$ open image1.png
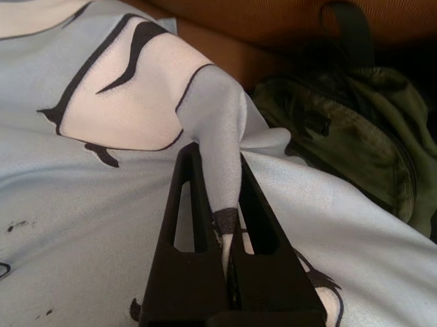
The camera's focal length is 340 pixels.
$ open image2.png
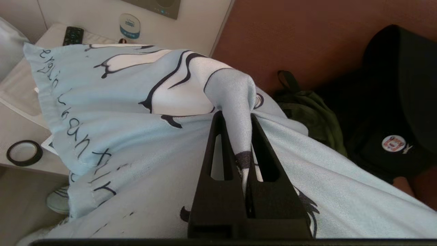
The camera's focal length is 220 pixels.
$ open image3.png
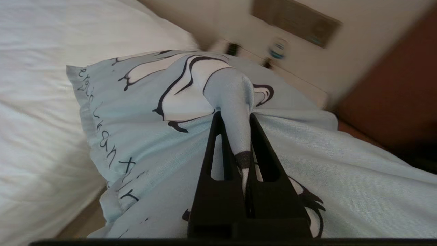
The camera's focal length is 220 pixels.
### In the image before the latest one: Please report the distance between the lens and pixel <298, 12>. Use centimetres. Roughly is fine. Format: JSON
{"value_cm": 51}

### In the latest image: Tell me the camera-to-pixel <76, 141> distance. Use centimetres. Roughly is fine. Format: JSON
{"value_cm": 59}

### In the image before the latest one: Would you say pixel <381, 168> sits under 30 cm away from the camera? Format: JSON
{"value": false}

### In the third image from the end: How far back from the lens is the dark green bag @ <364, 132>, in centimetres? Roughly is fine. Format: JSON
{"value_cm": 37}

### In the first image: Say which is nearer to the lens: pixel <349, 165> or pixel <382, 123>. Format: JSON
{"value": "pixel <382, 123>"}

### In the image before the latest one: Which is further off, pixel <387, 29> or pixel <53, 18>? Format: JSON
{"value": "pixel <53, 18>"}

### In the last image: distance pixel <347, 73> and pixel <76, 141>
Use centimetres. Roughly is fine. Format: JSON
{"value_cm": 79}

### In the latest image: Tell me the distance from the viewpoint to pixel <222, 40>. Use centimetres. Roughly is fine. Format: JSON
{"value_cm": 86}

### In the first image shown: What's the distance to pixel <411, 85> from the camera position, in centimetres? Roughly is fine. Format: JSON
{"value_cm": 35}

